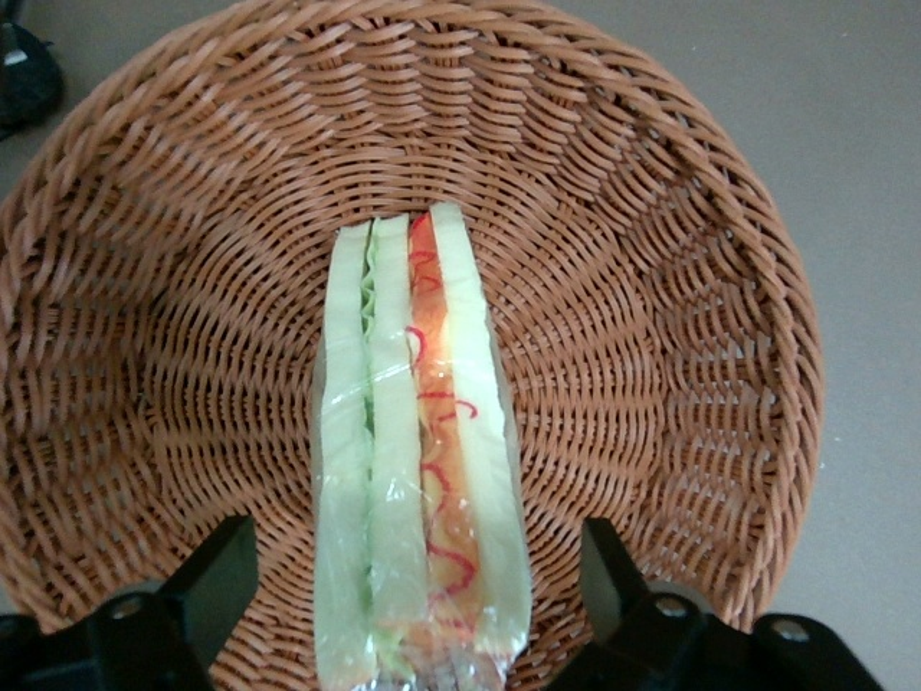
**how to center the jaws on the basket located at x=173, y=287? left or right, up or down, how much**
103 mm to the left and 68 mm up, roughly.

**Tell me the gap between the fingertips and the sandwich located at x=418, y=459.**
Around 34 mm, I'd say.

**How much approach distance remains between the fingertips and the basket located at x=173, y=287?**
71 mm in the pointing direction.

